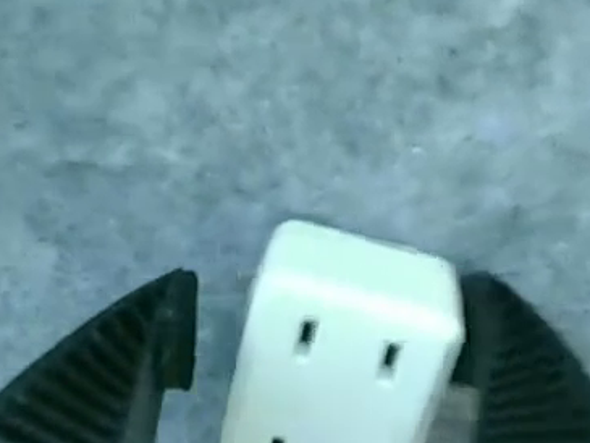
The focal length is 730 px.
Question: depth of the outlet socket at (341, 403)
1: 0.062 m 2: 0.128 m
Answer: 2

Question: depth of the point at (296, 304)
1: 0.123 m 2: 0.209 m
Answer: 1

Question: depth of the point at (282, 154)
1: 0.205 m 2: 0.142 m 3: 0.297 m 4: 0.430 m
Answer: 2

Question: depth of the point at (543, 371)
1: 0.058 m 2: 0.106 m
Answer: 2

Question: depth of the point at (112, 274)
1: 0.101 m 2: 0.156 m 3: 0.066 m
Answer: 2

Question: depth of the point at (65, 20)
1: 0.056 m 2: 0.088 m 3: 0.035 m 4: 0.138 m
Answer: 4

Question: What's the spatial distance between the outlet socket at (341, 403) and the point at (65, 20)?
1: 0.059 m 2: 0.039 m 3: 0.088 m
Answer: 3

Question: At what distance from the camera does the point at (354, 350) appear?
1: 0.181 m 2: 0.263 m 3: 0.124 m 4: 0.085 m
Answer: 3

